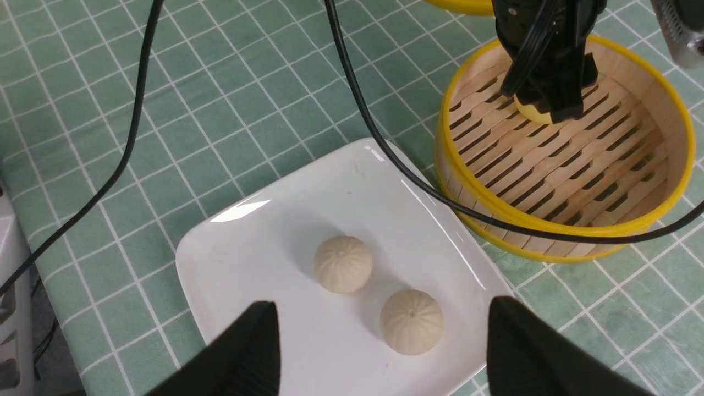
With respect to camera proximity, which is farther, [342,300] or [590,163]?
[590,163]

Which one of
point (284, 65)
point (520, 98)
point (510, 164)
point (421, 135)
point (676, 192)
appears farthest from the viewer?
point (284, 65)

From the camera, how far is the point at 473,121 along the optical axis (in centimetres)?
50.5

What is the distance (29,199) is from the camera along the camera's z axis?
1.647 ft

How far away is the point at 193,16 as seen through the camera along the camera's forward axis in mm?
619

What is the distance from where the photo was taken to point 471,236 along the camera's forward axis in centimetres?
45.4

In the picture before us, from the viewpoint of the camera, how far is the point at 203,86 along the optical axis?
0.568m

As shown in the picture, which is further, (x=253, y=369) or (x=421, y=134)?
(x=421, y=134)

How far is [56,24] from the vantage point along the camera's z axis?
0.615 meters

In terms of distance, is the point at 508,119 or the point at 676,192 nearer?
the point at 676,192

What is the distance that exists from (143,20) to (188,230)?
30.2cm

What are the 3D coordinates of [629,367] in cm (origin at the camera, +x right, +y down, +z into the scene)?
(22.4, 13.5, 42.2)

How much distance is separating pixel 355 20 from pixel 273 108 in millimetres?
163

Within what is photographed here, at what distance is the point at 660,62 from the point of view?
1.893ft

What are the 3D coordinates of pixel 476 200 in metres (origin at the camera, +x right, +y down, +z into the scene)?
(0.099, -0.006, 0.438)

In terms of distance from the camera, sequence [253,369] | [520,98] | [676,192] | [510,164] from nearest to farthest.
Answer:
[253,369] < [520,98] < [676,192] < [510,164]

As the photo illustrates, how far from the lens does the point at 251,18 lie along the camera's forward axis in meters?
0.617

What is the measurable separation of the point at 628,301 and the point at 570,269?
55mm

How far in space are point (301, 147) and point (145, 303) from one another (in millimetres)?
213

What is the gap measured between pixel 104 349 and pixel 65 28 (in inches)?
16.16

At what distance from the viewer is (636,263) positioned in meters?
0.465

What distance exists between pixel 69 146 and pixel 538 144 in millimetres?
485

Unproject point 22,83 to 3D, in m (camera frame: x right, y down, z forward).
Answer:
(-0.388, -0.142, 0.571)
